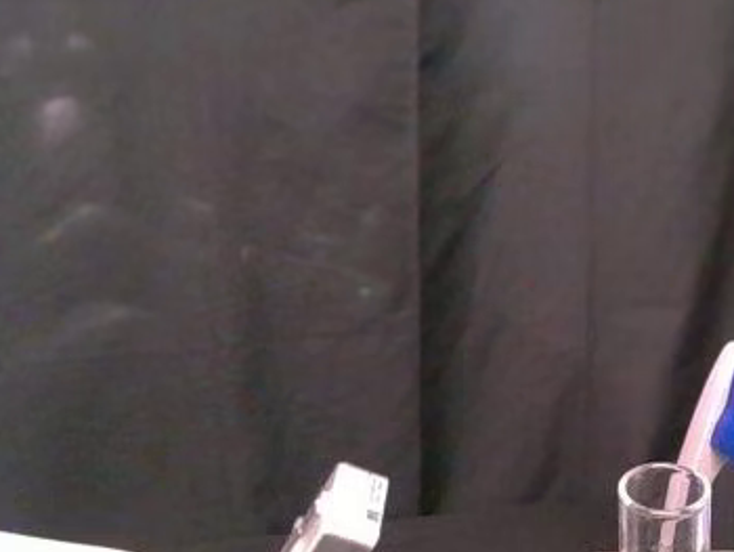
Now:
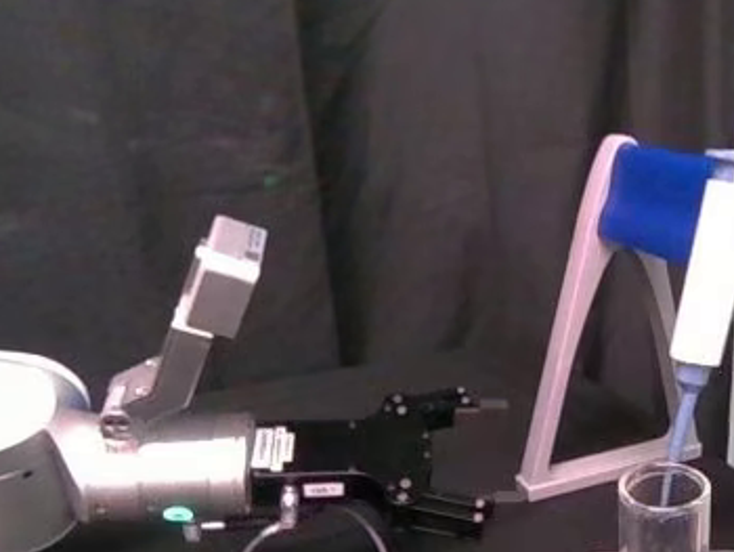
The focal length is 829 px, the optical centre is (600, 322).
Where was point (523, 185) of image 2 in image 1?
[622, 343]
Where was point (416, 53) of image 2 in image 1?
[530, 210]
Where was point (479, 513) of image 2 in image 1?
out of view
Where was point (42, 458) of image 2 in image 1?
out of view
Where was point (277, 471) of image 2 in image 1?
out of view
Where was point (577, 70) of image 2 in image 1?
[688, 233]
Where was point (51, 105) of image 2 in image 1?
[178, 249]
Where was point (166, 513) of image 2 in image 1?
out of view
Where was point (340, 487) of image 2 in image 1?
out of view
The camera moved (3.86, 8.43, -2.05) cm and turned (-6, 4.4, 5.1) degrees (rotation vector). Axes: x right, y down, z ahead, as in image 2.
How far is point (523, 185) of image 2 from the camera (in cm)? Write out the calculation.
In image 1: (622, 343)
Lens distortion: small
Without the rotation = (622, 343) rotated by (6, -4.4, -5.1) degrees = (556, 257)
Disparity in y = 257 - 185 = 72 px
Pixels from centre = 257 - 322 = -65 px
Depth = (focal length · move down - pixels from centre · move ahead) / disparity = (829 · 8.43 - (-65) · (-2.05)) / 72 = (6988.47 - 133.25) / 72 = 6855.22 / 72 = 95.2 cm
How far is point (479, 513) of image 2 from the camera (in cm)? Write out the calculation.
In image 1: out of view, so can't triangulate
Depth by eye ≈ 46.5 cm
